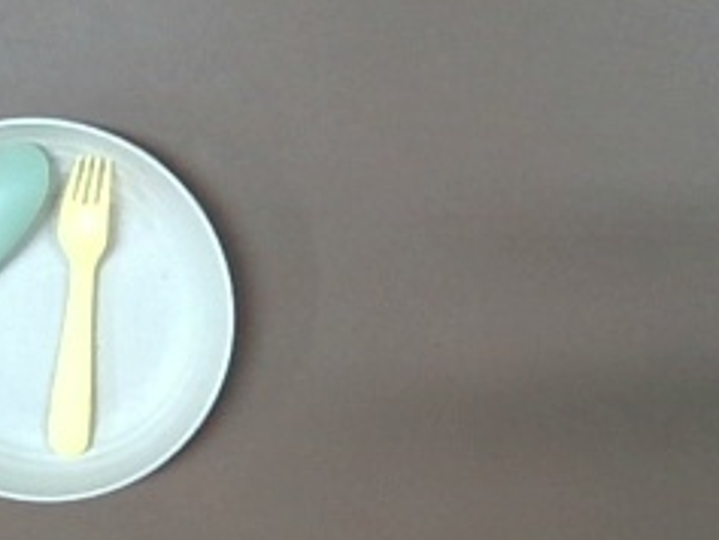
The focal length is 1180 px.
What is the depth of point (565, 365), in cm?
62.3
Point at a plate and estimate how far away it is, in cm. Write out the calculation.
Pixel: (168, 277)
Edges: (39, 119), (39, 499)
Apparent size = 499 - 119 = 380 px
Physical size ~ 20.0 cm
Depth = focal length * physical size / apparent size = 1180 * 20.0 / 380 = 62.1 cm
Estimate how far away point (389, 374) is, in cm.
62.6
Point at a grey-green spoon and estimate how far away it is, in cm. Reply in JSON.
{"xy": [13, 183], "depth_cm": 59.0}
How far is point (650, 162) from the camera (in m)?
0.604
